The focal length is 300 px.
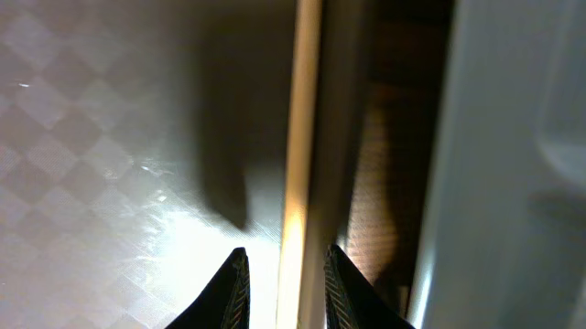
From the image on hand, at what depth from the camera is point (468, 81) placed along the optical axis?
0.101 metres

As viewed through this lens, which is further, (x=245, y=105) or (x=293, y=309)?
(x=293, y=309)

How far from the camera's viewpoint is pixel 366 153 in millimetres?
108

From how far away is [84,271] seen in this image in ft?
0.357

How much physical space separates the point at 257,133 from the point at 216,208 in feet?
0.102

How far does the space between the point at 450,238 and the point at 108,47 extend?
13.8cm

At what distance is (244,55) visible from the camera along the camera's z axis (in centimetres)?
9.3

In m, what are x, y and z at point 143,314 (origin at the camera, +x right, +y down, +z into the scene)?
(-0.058, 0.060, 0.116)

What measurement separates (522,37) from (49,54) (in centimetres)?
14.8

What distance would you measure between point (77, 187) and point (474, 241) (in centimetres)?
14.6

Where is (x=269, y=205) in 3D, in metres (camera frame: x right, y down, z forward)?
(-0.007, 0.015, 0.108)

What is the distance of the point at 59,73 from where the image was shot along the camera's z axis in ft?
0.296

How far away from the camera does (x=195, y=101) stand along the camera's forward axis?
0.096 metres

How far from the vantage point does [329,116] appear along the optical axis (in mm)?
102

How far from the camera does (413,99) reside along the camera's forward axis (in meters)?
0.105

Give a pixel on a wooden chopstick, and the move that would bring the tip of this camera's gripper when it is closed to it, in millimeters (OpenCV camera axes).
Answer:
(298,137), offset (3, -43, 7)
